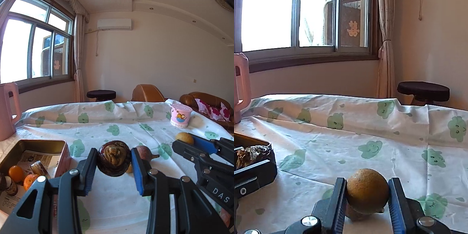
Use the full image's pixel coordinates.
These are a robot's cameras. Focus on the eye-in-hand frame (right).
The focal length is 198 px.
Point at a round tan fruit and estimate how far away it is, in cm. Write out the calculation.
Location: (367, 190)
Edges: (368, 168), (368, 214)
Size in pixels = 214 - 168 = 46 px
True size ≈ 2.6 cm
Depth = focal length * true size / size in pixels = 198 * 2.6 / 46 = 11.2 cm
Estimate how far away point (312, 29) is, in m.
1.584
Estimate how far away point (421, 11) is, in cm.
212.7
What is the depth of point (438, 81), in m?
2.337
